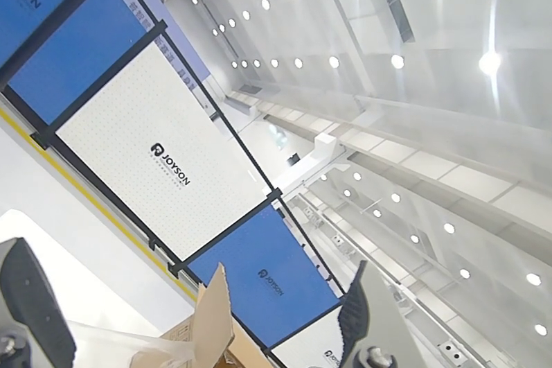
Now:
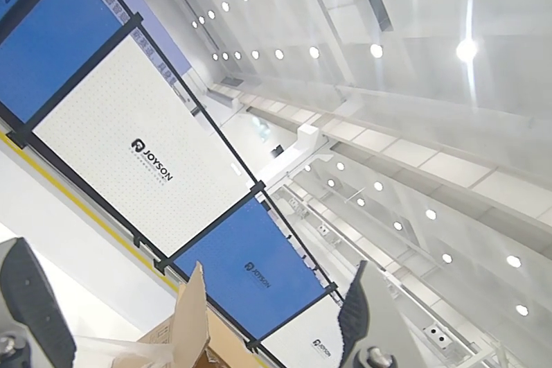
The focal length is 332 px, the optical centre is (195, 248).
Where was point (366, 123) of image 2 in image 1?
[384, 133]
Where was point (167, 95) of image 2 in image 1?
[187, 101]
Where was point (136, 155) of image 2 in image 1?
[154, 159]
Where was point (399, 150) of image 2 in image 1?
[419, 161]
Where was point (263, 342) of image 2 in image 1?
[274, 350]
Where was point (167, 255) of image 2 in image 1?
[182, 259]
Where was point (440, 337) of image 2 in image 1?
[455, 354]
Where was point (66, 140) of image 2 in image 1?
[88, 142]
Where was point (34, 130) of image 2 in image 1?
[58, 132]
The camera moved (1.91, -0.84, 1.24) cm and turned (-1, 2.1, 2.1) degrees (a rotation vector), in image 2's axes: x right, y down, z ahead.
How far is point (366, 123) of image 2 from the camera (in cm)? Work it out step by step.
In image 1: (384, 133)
Lens distortion: small
Without the rotation = (384, 133) rotated by (1, -2.1, -2.1) degrees = (365, 122)
Parallax in x = 365 - 366 = -1 px, too small to triangulate
Estimated depth: about 634.3 cm
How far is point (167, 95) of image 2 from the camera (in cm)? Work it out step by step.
In image 1: (187, 101)
Lens distortion: small
Without the rotation = (187, 101) rotated by (1, -2.1, -2.1) degrees = (169, 94)
Parallax in x = 169 - 167 = 2 px, too small to triangulate
Estimated depth: about 230.6 cm
